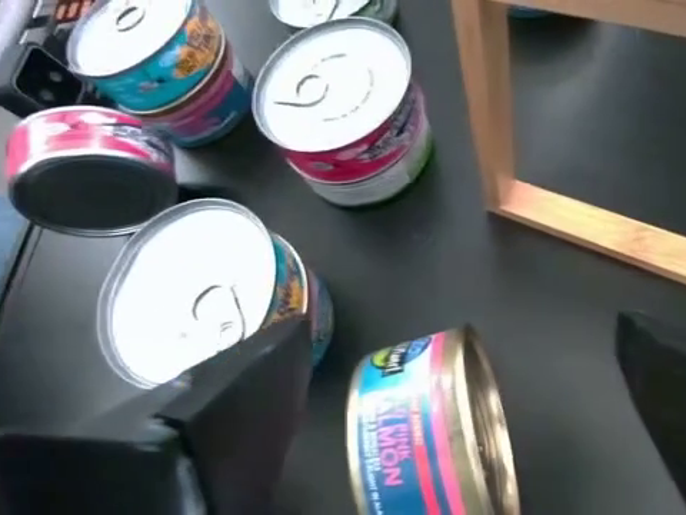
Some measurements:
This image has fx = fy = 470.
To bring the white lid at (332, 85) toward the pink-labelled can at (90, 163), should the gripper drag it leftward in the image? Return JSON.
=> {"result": "yes"}
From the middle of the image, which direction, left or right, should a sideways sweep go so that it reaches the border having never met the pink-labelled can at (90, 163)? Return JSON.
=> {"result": "right"}
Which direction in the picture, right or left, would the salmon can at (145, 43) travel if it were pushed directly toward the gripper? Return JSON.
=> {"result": "right"}
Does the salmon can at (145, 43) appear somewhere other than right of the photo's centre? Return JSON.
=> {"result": "yes"}
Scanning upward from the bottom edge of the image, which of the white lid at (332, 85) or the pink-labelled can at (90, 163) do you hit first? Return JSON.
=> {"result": "the pink-labelled can"}
